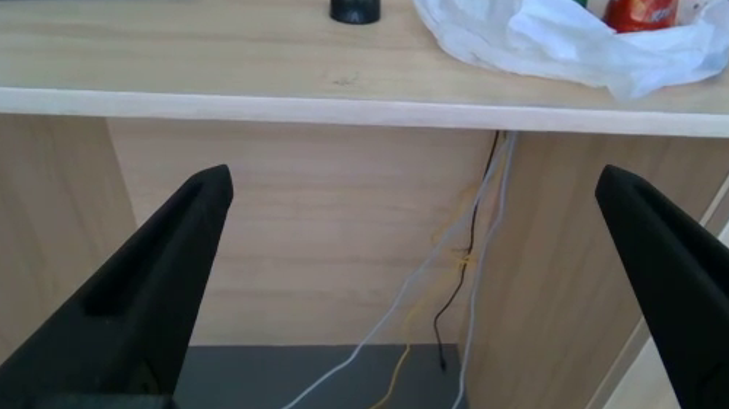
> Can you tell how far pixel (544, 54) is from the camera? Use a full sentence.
The range from the camera to pixel (544, 54) is 12.9 in.
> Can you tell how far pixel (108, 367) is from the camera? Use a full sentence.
The range from the camera to pixel (108, 367) is 2.8 in.
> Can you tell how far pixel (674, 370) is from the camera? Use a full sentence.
The range from the camera to pixel (674, 370) is 3.8 in.
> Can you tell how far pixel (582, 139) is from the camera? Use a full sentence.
The range from the camera to pixel (582, 139) is 25.0 in.
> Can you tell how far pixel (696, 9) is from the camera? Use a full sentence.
The range from the camera to pixel (696, 9) is 17.2 in.
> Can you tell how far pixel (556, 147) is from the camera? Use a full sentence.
The range from the camera to pixel (556, 147) is 27.9 in.
